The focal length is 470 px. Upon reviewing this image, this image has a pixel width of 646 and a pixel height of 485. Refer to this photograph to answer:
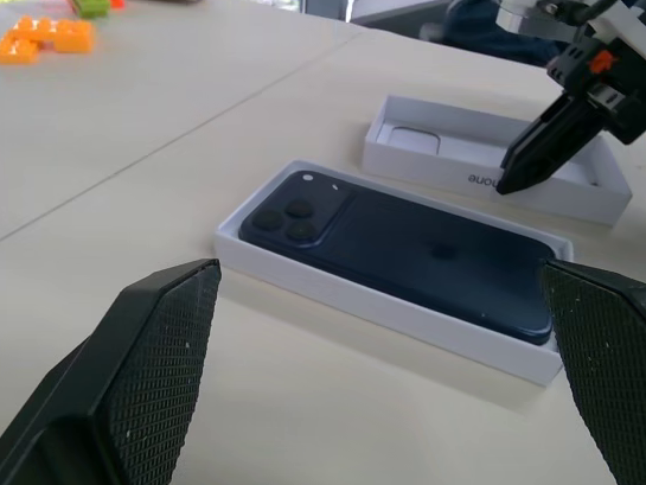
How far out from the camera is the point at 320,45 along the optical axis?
0.530 meters

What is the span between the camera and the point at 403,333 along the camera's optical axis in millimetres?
209

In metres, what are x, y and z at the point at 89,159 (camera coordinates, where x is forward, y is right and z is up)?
(0.296, -0.146, 0.052)

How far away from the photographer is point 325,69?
0.469m

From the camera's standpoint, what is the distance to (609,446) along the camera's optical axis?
0.075m

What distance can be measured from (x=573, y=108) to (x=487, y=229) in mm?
88

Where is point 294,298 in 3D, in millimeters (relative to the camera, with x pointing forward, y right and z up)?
(222, -13, -26)

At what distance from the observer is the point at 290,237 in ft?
0.741

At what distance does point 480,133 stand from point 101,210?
0.273m

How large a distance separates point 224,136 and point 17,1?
402 mm

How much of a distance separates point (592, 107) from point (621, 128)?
2.0cm

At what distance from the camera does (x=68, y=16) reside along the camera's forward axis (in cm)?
51.4

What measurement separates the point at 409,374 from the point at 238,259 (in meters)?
0.096

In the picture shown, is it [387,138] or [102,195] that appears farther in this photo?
[387,138]

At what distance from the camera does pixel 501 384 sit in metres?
0.192

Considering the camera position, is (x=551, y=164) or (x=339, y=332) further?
(x=551, y=164)

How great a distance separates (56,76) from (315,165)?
0.264 metres

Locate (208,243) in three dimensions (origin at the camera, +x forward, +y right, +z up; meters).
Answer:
(0.245, -0.059, -0.001)

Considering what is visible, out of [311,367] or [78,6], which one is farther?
[78,6]

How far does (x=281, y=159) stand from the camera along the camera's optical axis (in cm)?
32.0

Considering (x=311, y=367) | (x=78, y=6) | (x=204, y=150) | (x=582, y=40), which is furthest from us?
(x=78, y=6)

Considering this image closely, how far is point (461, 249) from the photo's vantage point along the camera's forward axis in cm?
22.9

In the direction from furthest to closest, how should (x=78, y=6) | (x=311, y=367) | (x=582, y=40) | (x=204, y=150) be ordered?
(x=78, y=6)
(x=204, y=150)
(x=582, y=40)
(x=311, y=367)
